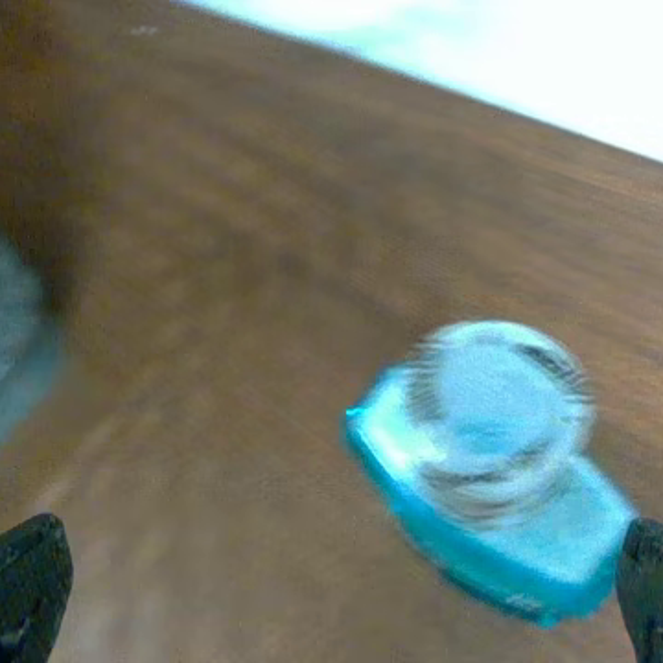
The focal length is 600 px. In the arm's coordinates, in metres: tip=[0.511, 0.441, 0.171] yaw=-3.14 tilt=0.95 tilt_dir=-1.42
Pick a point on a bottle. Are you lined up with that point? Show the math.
Bottle: pixel (466, 430)
Spot straight below the gripper: (424, 618)
Error right in the picture ≈ 0.021 m
Error up in the picture ≈ 0.018 m
Picture right, in the arm's axes = (cos(yaw), sin(yaw)) = (cos(-3.14), sin(-3.14)) = (-1.000, -0.002)
Picture up, in the arm's axes = (-sin(yaw), cos(yaw)) = (0.002, -1.000)
Move = error right * picture right + error up * picture up = 0.021 * (-1.000, -0.002) + 0.018 * (0.002, -1.000) = (-0.021, -0.018) m
Goal = tip + move = (0.511, 0.441) + (-0.021, -0.018) = (0.490, 0.423) m
Length of the move = sqrt((-0.021)^2 + (-0.018)^2) = 0.028 m
Lined up (within 0.02 m)? 0.028 >= 0.02, so no
